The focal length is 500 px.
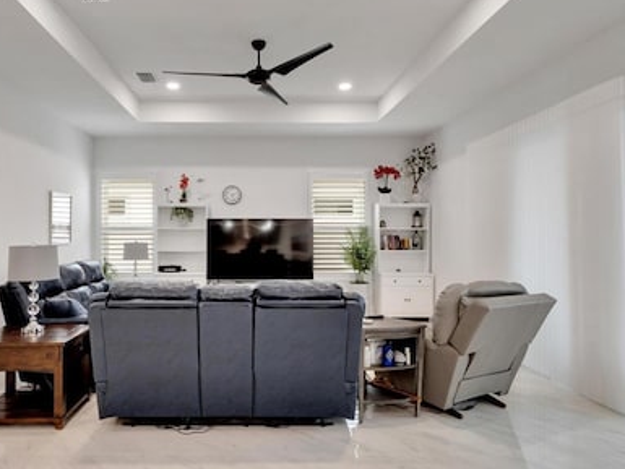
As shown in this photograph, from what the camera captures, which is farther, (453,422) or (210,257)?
(210,257)

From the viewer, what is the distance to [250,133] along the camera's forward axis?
7.28 meters

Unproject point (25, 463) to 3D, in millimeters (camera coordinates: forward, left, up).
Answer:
(2678, 1613, -1283)

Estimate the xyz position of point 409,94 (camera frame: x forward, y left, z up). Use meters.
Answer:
(5.53, -1.04, 1.53)

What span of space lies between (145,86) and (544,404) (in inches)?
204

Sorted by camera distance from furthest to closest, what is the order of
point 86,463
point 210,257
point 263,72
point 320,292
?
point 210,257 → point 263,72 → point 320,292 → point 86,463

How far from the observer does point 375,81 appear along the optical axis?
5938 mm

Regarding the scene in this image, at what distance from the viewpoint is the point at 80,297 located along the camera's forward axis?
16.6ft

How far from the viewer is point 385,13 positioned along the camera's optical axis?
13.4 ft

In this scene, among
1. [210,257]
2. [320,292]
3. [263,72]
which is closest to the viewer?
[320,292]

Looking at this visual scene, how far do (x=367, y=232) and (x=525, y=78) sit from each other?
341 cm

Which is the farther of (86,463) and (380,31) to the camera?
(380,31)

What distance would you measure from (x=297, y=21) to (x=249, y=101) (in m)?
2.44

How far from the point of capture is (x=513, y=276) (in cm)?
515

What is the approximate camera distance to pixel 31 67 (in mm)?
4236

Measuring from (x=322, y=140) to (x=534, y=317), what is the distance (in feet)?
15.5

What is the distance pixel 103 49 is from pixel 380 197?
462cm

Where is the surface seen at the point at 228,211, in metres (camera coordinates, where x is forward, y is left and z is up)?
(7.55, 1.31, 0.35)

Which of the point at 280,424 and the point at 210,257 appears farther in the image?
the point at 210,257

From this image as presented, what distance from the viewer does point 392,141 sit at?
25.7 ft

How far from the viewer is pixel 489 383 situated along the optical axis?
12.5 feet

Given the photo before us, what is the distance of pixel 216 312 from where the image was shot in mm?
3149

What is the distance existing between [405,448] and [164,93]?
493 cm
